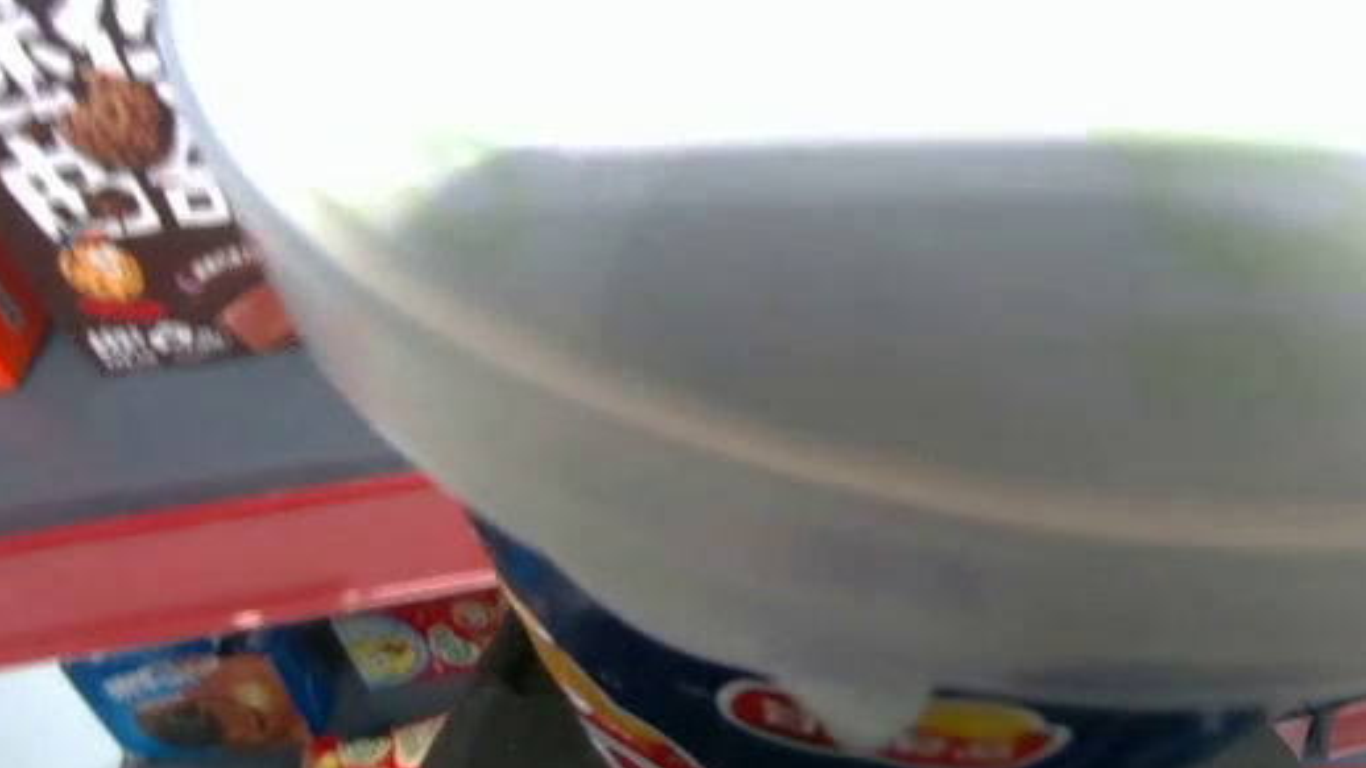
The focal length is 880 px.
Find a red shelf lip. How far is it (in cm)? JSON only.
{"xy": [301, 552], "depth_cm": 25.7}
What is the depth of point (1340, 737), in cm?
73.7
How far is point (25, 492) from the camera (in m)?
0.250
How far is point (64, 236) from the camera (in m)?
0.247
